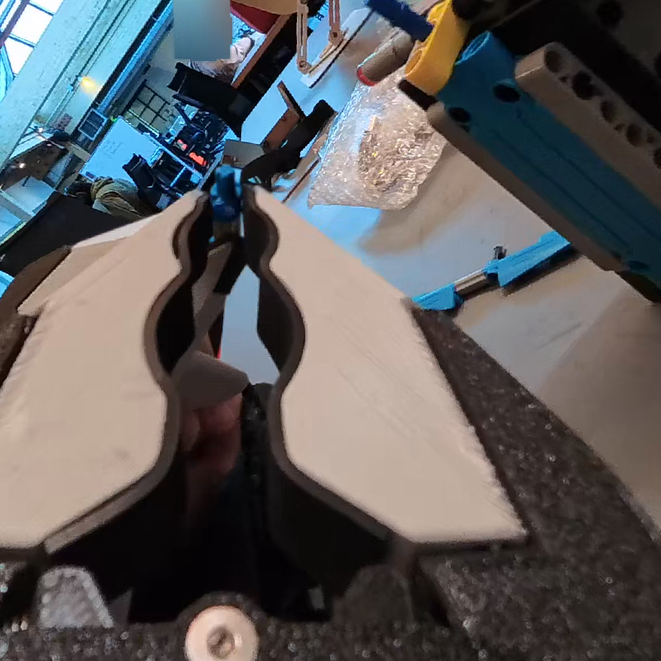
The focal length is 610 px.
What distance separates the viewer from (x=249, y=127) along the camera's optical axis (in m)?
1.555

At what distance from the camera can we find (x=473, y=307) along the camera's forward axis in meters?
0.275

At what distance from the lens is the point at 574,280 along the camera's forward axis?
0.774ft

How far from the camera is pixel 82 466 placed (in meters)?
0.070

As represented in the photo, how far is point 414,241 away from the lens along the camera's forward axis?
14.06 inches

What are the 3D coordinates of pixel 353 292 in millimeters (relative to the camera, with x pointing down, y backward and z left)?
(-7, -101, -3)

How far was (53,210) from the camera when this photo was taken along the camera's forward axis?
4.515ft

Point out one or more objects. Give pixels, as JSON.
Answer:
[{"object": "clear plastic bag", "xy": [377, 151]}]

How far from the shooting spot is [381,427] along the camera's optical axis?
0.080 m

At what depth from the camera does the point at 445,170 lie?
1.250 ft

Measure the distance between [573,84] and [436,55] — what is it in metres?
0.029

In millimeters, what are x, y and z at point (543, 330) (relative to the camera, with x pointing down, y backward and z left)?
(-3, -235, -74)
